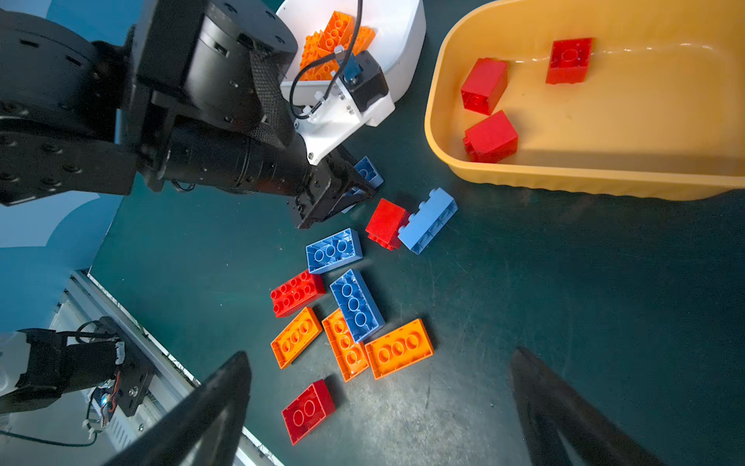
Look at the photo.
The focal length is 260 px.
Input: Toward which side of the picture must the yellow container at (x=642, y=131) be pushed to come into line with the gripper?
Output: left
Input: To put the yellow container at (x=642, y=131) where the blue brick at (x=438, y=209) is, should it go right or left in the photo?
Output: left
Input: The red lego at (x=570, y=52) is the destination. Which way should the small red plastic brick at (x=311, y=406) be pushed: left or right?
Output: right
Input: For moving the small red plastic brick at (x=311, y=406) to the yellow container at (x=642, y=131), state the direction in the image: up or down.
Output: up
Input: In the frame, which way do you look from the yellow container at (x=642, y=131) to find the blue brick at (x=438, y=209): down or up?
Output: down
